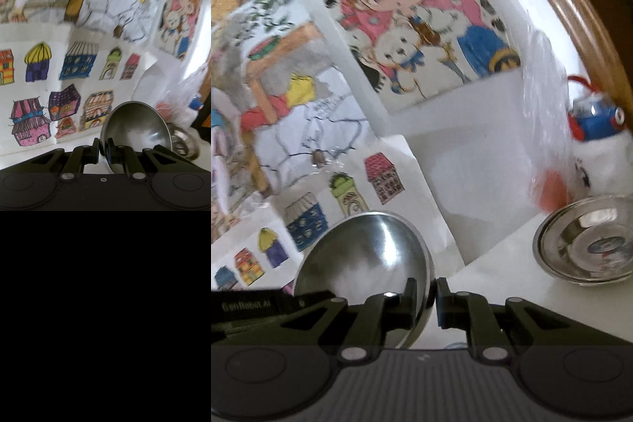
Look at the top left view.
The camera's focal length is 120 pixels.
Prompt: Find the distance between the steel bowl @ 136,123 and point 32,91. In centimeters, please. Just the number.
Response: 16.7

Prompt: What distance separates point 138,42 from point 74,82, in centimeters? Just the number.
Response: 14.7

Prompt: What distance is the steel bowl @ 136,123 from the camera at, in centimeters? Just the number.
Response: 18.6

Prompt: How much distance separates the camera from point 74,82, in centimeters? Just the number.
Response: 19.1

Prompt: Say how far point 65,69 is from point 27,115. In centimeters, please. Just the number.
Response: 9.9

Prompt: Point 136,85 vs point 140,25, which is nearer the lens?
Response: point 140,25

Prompt: depth from camera for point 27,115
In centimeters, please. Just the number.
Response: 17.1

Prompt: How far does point 140,25 sit from point 136,85, in centimeters? Just the number.
Response: 14.9

